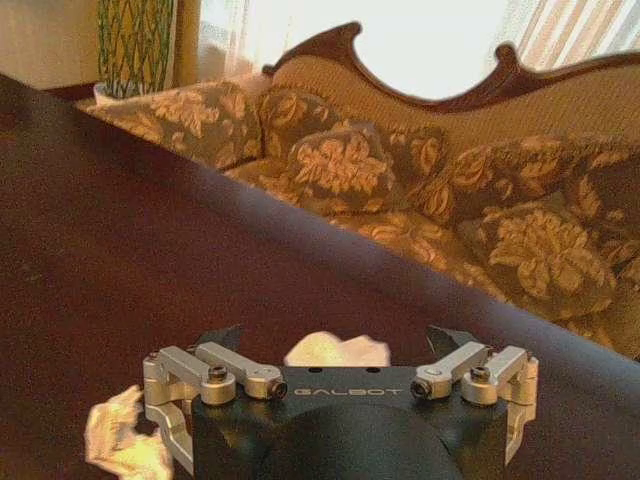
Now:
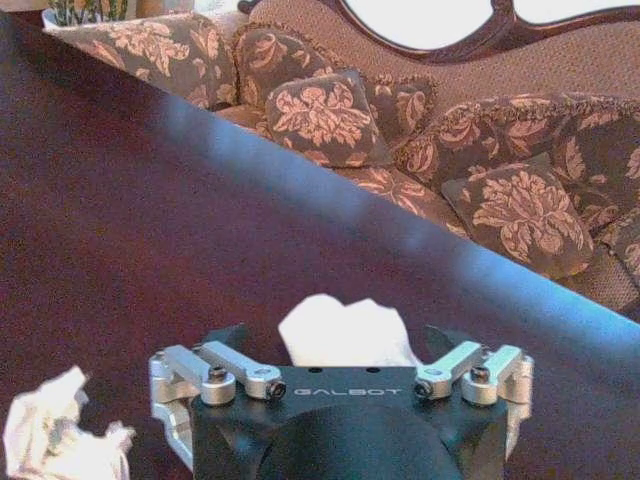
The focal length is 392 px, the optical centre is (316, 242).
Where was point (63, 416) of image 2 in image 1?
[124, 421]
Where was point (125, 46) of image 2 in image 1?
[163, 114]
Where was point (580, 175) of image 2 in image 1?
[596, 212]
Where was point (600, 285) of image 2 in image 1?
[627, 321]
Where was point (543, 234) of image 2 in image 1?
[561, 271]
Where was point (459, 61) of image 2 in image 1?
[468, 109]
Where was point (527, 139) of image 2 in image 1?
[539, 179]
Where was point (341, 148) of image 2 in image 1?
[359, 195]
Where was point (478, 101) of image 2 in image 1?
[489, 145]
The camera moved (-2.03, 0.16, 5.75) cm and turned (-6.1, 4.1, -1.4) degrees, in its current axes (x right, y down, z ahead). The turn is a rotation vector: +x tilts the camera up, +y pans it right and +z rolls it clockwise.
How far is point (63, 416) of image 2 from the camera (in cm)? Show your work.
Match in image 1: (124, 421)
Lens distortion: small
Corrected for the turn = (124, 421) rotated by (6.1, -4.1, 1.4) degrees = (93, 373)
Parallax in y = 373 - 416 = -43 px
Pixels from centre = 373 - 242 = 131 px
Depth = (focal length * move down - pixels from centre * move ahead) / parallax = (392 * 0.16 - 131 * 5.75) / (-43) = (62.72 - 753.25) / (-43) = -690.53 / (-43) = 16.1 cm
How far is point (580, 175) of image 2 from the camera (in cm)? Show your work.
Match in image 1: (596, 212)
Lens distortion: small
Corrected for the turn = (596, 212) rotated by (6.1, -4.1, 1.4) degrees = (560, 178)
Parallax in x = 560 - 580 = -20 px
Pixels from centre = 560 - 316 = 244 px
Depth = (focal length * move right - pixels from centre * move ahead) / parallax = (392 * (-2.03) - 244 * 5.75) / (-20) = (-795.76 - 1403) / (-20) = -2198.76 / (-20) = 109.9 cm
